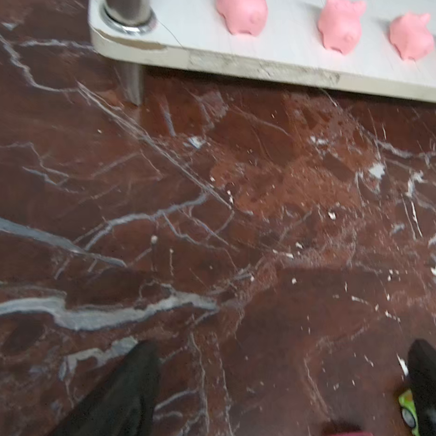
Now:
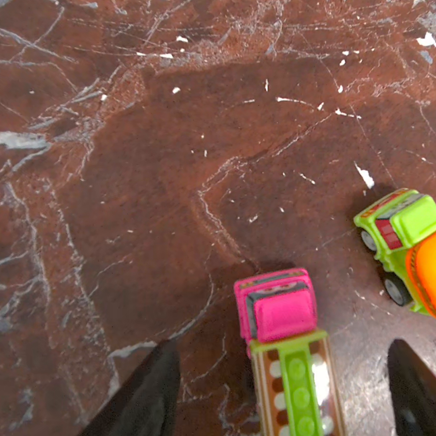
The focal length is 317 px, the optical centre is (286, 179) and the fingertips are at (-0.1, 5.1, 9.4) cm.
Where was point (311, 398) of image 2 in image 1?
out of view
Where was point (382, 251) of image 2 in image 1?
[417, 428]
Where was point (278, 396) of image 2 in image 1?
out of view
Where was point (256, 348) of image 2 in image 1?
out of view
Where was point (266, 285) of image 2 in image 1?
out of view
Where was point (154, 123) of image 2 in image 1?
[280, 303]
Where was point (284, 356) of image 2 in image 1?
out of view
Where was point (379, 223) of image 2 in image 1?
[415, 405]
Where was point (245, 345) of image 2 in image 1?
out of view
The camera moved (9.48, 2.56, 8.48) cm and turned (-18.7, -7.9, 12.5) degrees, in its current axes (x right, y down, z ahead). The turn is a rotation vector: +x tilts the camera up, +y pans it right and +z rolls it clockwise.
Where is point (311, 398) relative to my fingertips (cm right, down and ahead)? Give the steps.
Same point in image 1: out of view, so can't triangulate
Depth ≈ 9.5 cm
Right of the camera ≈ 0.7 cm
Down from the camera ≈ 6.2 cm
Offset = (right, down, depth) - fingertips = (0.7, 6.2, 9.5) - (-0.1, 5.1, 9.4) = (0.8, 1.1, 0.1) cm
If I closed now, would that point be between the fingertips? maybe
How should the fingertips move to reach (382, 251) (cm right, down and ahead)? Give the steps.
Same point in image 1: (417, 428)
Lens distortion: small
With the camera's turn undone = (417, 428) rotated by (18.7, 7.9, -12.5) degrees = (482, 269)
Disparity in x = 482 - 382 = 100 px
Pixels from centre = 482 - 286 = 196 px
Depth = (focal length * move right - pixels from centre * move ahead) / disparity = (317 * 9.48 - 196 * 8.48) / 100 = (3005.16 - 1662.08) / 100 = 1343.08 / 100 = 13.4 cm
Right of the camera ≈ 4.1 cm
Down from the camera ≈ 2.9 cm
Offset = (right, down, depth) - fingertips = (4.1, 2.9, 13.4) - (-0.1, 5.1, 9.4) = (4.2, -2.2, 4.0) cm
If I closed now, would that point be between the fingertips? no
